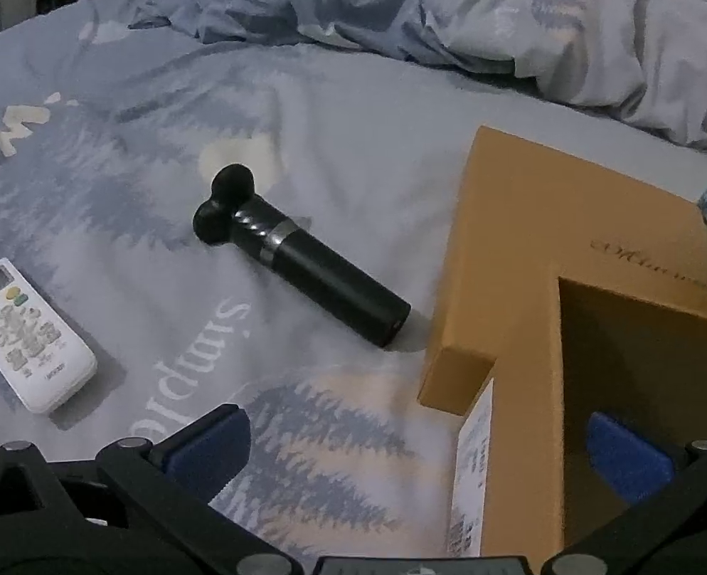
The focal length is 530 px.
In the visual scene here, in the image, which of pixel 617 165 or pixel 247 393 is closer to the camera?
pixel 247 393

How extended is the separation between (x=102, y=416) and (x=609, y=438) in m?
0.22

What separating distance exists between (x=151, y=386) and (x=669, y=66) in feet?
2.47

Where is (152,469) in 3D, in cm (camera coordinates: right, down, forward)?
(-3.7, 3.2, 8.7)

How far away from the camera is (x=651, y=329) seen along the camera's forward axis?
0.18 metres

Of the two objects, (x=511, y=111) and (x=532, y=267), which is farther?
(x=511, y=111)

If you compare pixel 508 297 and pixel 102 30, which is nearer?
pixel 508 297

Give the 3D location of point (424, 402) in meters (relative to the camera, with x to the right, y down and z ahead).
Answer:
(0.036, 0.059, 0.265)

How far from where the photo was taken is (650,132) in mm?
637

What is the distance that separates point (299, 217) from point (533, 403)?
25.4 centimetres

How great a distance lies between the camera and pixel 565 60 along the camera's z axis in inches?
22.76

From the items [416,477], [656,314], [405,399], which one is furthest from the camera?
[405,399]

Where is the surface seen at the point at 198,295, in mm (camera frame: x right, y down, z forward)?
(-90, 5, 299)

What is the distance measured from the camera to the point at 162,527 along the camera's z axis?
70 mm

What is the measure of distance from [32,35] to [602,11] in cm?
79.1

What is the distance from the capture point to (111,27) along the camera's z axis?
0.63 metres

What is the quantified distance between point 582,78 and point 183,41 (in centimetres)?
51.2

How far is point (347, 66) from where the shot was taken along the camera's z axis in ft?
1.95

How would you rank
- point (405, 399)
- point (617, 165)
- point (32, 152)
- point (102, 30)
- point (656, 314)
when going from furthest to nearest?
point (102, 30)
point (617, 165)
point (32, 152)
point (405, 399)
point (656, 314)

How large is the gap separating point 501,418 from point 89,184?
33.7 centimetres

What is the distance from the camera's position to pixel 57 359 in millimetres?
232

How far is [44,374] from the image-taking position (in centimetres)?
22.5

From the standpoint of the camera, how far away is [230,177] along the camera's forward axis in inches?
12.95
